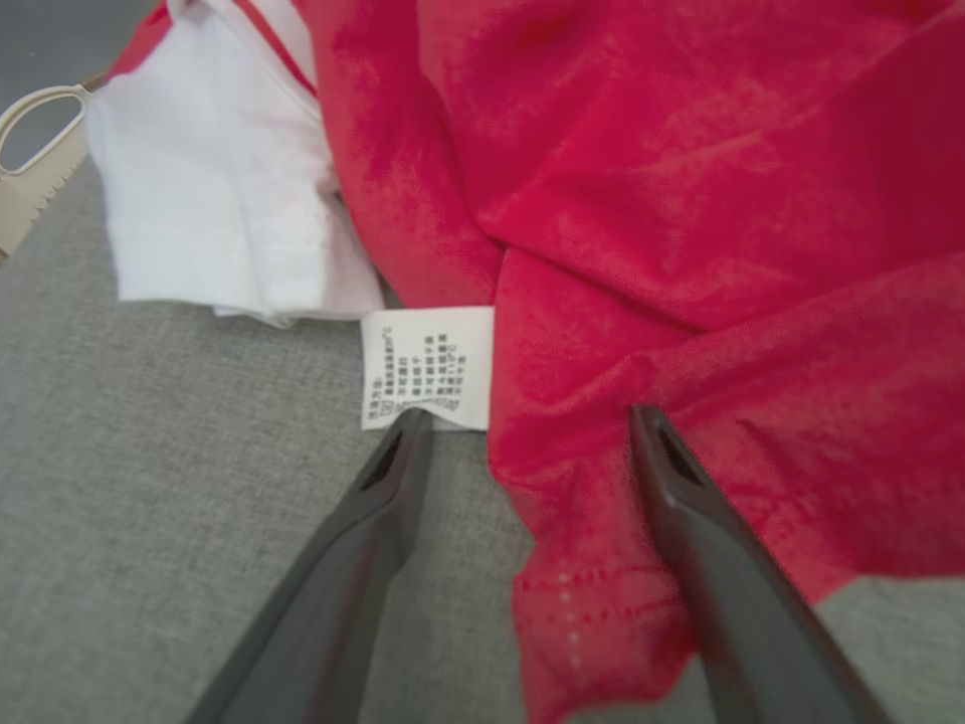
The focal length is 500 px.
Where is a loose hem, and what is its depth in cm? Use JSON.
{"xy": [593, 614], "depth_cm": 8.2}
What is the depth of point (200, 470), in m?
0.104
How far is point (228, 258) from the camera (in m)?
0.092
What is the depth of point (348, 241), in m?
0.103
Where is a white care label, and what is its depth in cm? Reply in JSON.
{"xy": [427, 366], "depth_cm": 10.4}
